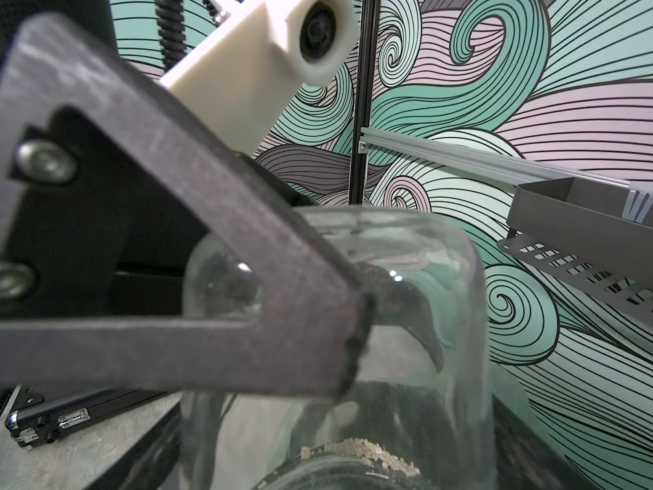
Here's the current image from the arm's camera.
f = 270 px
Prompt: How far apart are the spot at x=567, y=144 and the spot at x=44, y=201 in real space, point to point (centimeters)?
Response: The straight-line distance between the spot at x=567, y=144 and the spot at x=44, y=201 is 46.7 cm.

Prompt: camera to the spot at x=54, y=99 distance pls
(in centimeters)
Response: Along the camera's viewing axis, the spot at x=54, y=99 is 5.2 cm out.

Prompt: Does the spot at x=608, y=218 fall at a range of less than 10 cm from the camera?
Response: No

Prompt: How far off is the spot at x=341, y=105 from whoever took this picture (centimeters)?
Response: Along the camera's viewing axis, the spot at x=341, y=105 is 65.5 cm out.

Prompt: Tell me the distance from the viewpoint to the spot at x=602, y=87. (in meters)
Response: From the lens, the spot at x=602, y=87 is about 0.298 m away.

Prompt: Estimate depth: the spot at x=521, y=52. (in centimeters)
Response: Relative to the camera, the spot at x=521, y=52 sits at a depth of 36.3 cm.

